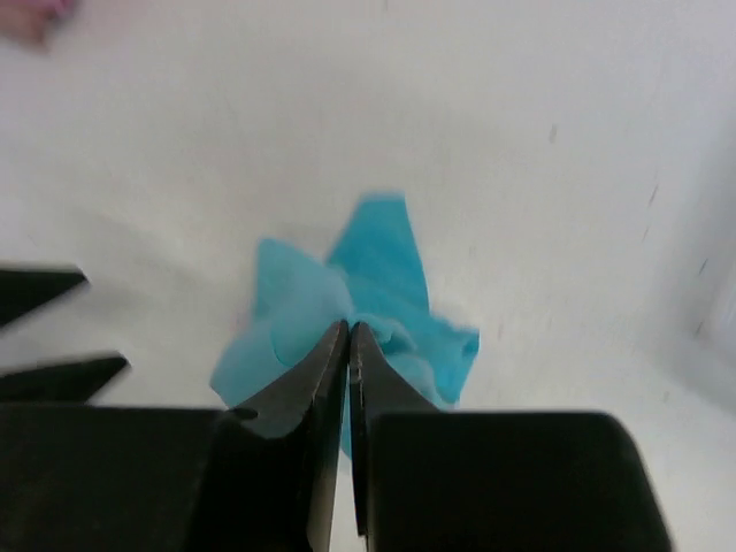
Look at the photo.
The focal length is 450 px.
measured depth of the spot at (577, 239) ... 40.9 cm
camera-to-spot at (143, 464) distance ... 3.2 cm
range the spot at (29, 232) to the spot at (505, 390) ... 45.5 cm
